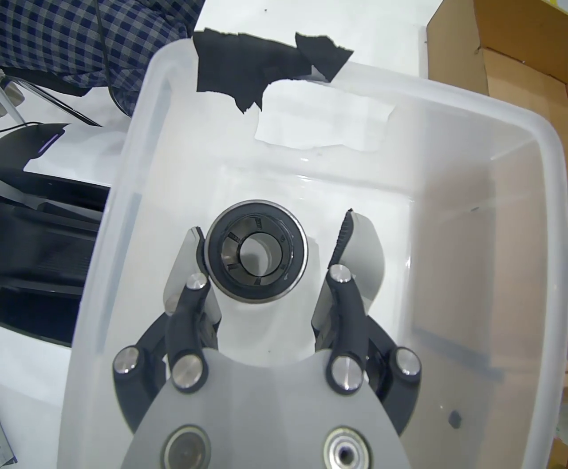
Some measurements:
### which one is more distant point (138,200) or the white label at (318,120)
Farther: the white label at (318,120)

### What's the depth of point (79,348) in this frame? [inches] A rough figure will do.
I'd estimate 3 in.

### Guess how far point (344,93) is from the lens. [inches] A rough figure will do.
Around 4 in.

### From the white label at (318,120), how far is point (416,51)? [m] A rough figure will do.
It comes to 0.20 m.

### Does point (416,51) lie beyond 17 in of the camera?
No.

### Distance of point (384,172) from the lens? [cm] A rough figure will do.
The camera is 16 cm from point (384,172).

